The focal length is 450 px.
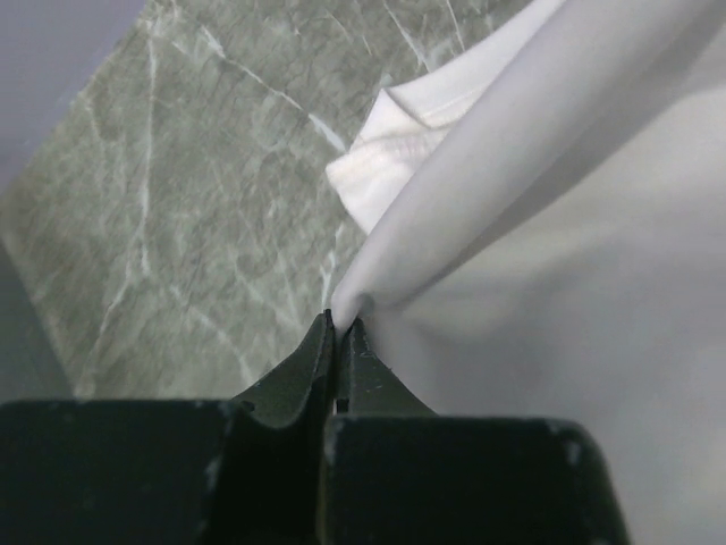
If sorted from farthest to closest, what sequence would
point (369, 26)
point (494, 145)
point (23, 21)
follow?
point (23, 21), point (369, 26), point (494, 145)

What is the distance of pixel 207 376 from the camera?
0.25 meters

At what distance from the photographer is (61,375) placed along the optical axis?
0.987ft

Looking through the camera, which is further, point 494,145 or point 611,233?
point 611,233

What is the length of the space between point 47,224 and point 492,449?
1.259 ft

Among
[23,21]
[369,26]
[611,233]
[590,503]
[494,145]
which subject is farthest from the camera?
[23,21]

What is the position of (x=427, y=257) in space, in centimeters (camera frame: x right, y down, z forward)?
(2.3, -0.6, 15.7)

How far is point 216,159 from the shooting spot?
0.27 m

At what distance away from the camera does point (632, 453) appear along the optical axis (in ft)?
0.53

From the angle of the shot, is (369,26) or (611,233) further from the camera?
(369,26)

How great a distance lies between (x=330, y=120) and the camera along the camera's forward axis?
0.24 m

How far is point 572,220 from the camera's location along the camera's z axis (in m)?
0.17

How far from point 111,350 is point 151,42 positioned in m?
0.21

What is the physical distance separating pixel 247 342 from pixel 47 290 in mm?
182

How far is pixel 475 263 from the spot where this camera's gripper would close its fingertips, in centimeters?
5.9

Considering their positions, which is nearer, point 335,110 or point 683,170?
point 683,170

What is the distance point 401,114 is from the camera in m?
0.20

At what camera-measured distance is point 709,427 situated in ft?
0.50

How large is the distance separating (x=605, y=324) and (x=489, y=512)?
0.16 meters

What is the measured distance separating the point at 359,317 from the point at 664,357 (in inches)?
4.48

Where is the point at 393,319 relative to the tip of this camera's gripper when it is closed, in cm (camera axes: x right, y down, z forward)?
(1.8, -0.1, 1.8)

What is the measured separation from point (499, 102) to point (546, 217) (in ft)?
0.16

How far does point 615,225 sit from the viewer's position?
0.539 feet

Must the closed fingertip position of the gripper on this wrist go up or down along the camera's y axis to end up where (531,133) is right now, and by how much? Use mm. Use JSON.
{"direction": "up", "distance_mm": 63}

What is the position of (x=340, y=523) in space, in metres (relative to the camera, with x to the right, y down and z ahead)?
(-0.001, 0.016, 0.029)

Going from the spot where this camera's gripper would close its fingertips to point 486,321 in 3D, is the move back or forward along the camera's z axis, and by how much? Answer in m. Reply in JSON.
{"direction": "forward", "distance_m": 0.026}

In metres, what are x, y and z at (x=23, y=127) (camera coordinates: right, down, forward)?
(-0.255, -0.111, 0.331)
